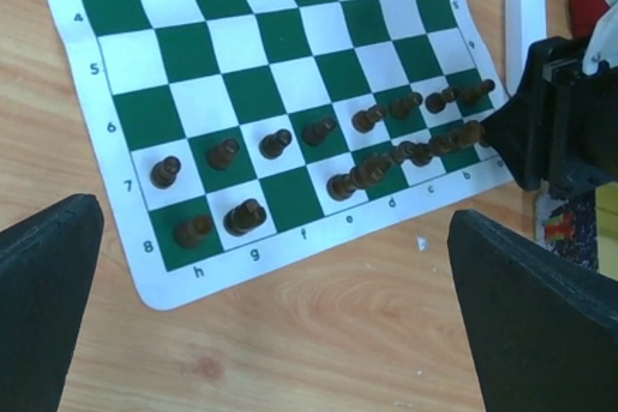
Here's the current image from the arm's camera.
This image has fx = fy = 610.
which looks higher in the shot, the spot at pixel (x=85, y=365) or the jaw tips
The jaw tips.
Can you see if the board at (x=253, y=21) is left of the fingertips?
Yes.
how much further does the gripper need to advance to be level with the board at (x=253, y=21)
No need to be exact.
10 inches.
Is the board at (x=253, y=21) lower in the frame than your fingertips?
No.
